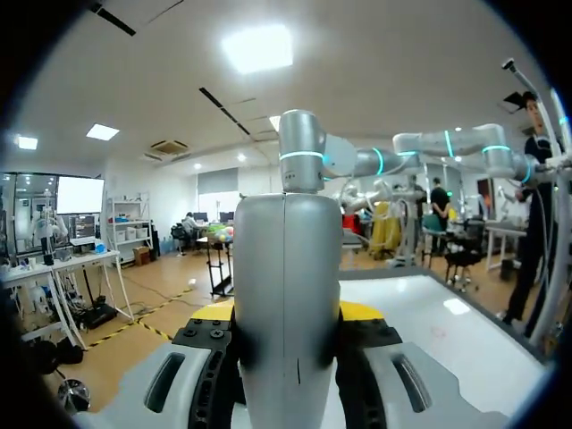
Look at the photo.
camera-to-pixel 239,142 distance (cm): 385
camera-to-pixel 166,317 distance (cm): 148
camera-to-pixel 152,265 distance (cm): 320
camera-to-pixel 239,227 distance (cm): 8
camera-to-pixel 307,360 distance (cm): 7
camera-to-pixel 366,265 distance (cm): 316
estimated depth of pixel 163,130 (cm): 256
